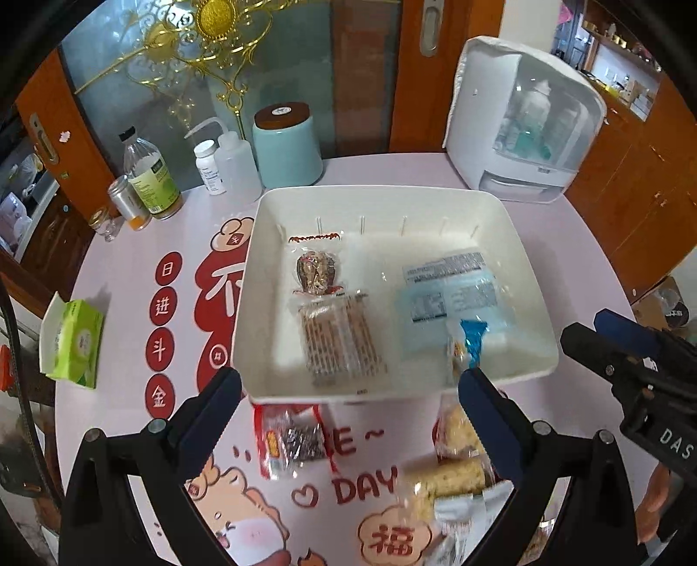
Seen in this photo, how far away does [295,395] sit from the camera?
0.278 metres

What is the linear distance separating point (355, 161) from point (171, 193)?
0.357m

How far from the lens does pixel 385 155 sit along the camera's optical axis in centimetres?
48.9

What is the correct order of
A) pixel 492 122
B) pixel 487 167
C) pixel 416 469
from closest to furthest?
pixel 416 469 < pixel 492 122 < pixel 487 167

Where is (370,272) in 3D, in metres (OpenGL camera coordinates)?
(0.032, 0.029, -0.353)

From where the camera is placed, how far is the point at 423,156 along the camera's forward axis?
0.491m

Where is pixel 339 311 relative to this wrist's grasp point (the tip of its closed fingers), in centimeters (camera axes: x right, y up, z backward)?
(-0.7, 1.8, -14.9)

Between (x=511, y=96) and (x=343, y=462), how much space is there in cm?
51.1

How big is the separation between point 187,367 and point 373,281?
26.8 centimetres

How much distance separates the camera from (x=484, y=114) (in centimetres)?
29.9

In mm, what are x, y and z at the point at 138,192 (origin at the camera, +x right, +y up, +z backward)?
(-366, 181, -341)

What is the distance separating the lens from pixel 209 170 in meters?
0.383

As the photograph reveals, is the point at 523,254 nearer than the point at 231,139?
Yes

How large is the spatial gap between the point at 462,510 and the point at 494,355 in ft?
0.617

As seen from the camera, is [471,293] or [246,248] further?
[246,248]

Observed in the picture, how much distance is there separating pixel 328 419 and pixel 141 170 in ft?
1.581

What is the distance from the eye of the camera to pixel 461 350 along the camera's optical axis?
0.270 metres

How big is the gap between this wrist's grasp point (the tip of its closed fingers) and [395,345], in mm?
184

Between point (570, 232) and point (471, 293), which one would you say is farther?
point (570, 232)

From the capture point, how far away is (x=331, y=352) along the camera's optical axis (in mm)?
256

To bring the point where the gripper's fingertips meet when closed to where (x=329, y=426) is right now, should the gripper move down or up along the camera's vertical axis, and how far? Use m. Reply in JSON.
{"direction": "down", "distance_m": 0.106}

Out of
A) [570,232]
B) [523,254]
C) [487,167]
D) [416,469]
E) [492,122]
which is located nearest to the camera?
[416,469]

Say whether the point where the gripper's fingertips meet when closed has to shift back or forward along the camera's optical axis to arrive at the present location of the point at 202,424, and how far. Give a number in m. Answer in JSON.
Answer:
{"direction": "back", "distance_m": 0.057}

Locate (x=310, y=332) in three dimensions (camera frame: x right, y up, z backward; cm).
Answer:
(-3.6, -3.8, -26.9)

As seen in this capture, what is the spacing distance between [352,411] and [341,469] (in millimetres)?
67

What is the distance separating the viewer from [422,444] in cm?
25.2

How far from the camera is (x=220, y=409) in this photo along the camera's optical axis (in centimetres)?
8.8
